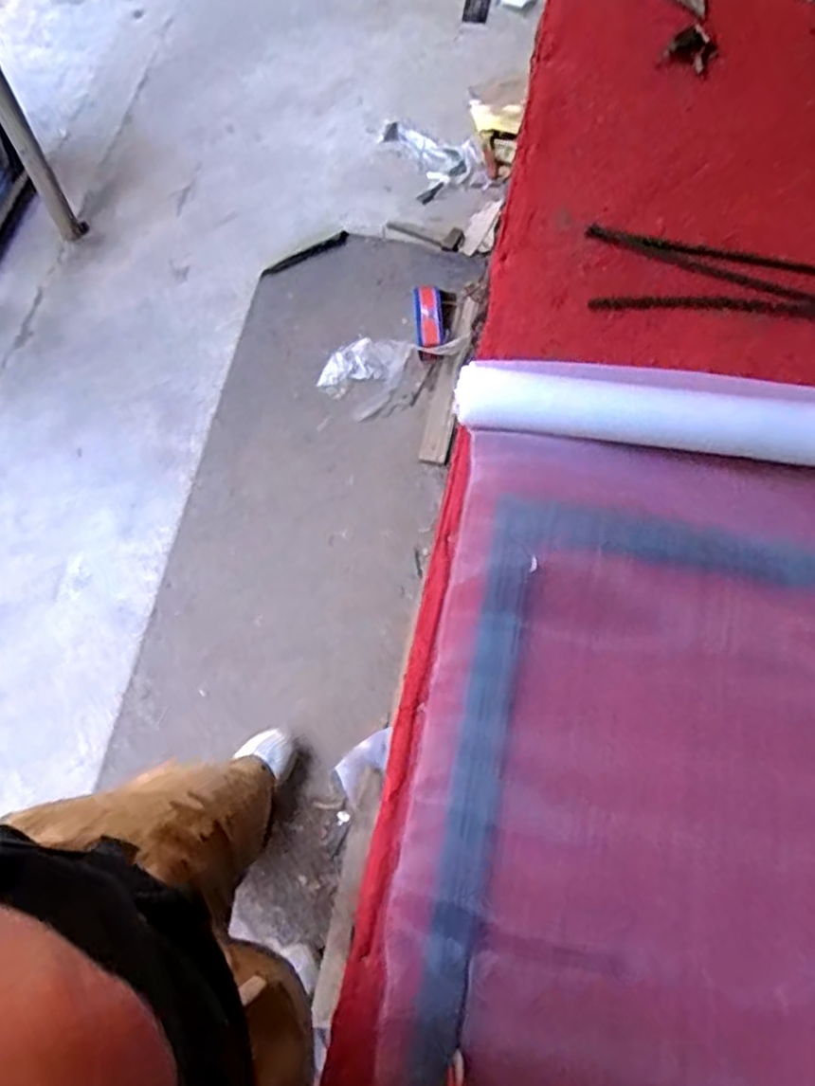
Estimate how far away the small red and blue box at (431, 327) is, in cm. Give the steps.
Opposite edges: (425, 286), (433, 358)
Physical size ≈ 18.1 cm
Size in the image = √((433 − 425)² + (358 − 286)²) = 72 px
Focal length ≈ 710 px
Distance from the camera = focal length × physical size / size in the image = 710 × 18.1 / 72 = 178.5 cm
